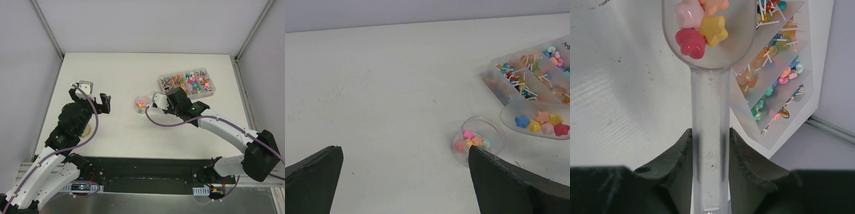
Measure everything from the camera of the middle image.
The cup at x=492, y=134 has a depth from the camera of 46.3 cm.
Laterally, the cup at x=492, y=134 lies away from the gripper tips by 18.3 cm right.
